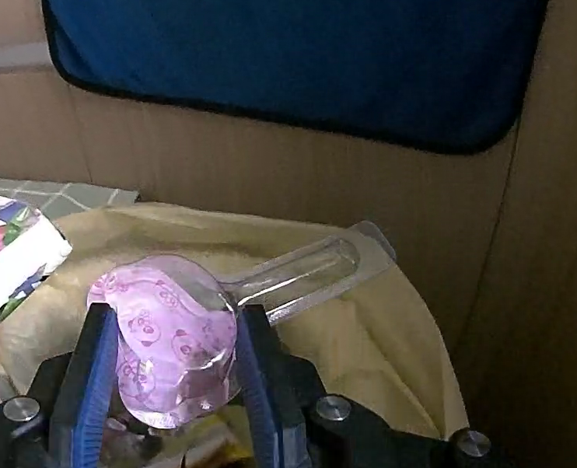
Taking depth into account, what's the distance between point (230,309) and point (493,384)? (Unit: inches) Answer in a sentence. Answer: I'd say 16.1 inches.
Please determine how far apart point (87,33) and point (41,423) are. (Unit: inches) Tell me briefly. Answer: 12.7 inches
hey which is further back, point (166,231) or point (41,423)
Tell me briefly. Answer: Point (166,231).
So which is further, point (361,200) or point (493,384)? Answer in a sentence. Answer: Point (493,384) is the farther one.
how far between point (166,231) and point (200,186)
(Unit: inches) Answer in a sentence. Answer: I get 5.3 inches.
Where along the depth axis is point (230,309), counting from the camera? (Unit: inches) Tell me briefly. Answer: About 5.8 inches from the camera.
i need the depth for point (200,186)
(Unit: inches) Tell me briefly. Answer: Close to 15.5 inches.
